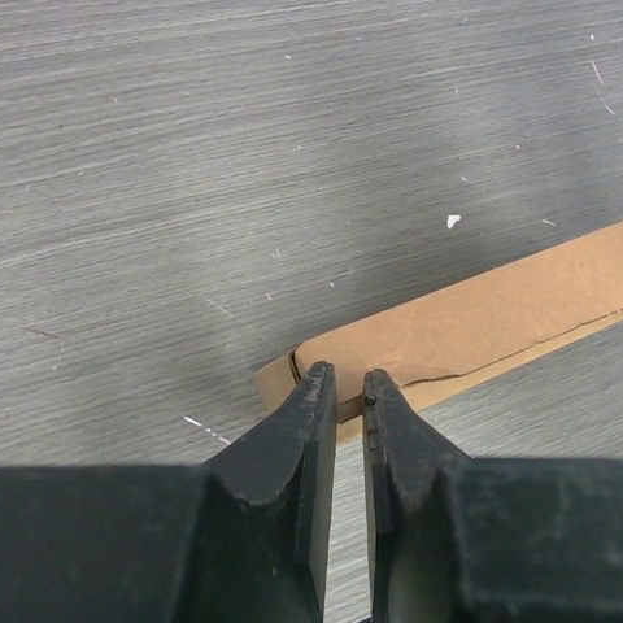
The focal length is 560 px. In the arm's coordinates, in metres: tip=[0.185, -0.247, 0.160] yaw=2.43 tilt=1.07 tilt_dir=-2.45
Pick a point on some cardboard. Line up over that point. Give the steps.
Cardboard: pixel (464, 334)
Going straight down, the gripper lands at: (267, 396)
Gap right in the picture ≈ 0.038 m
Gap up in the picture ≈ 0.014 m
Picture right, in the arm's axes = (cos(yaw), sin(yaw)) = (cos(2.43), sin(2.43)) = (-0.757, 0.653)
Picture up, in the arm's axes = (-sin(yaw), cos(yaw)) = (-0.653, -0.757)
Move = gap right × picture right + gap up × picture up = 0.038 × (-0.757, 0.653) + 0.014 × (-0.653, -0.757) = (-0.038, 0.014) m
Target = tip + move = (0.185, -0.247) + (-0.038, 0.014) = (0.147, -0.233) m
Length of the move = √((-0.038)² + 0.014²) = 0.040 m
Already lined up (within 0.02 m)? 0.040 ≥ 0.02, so no
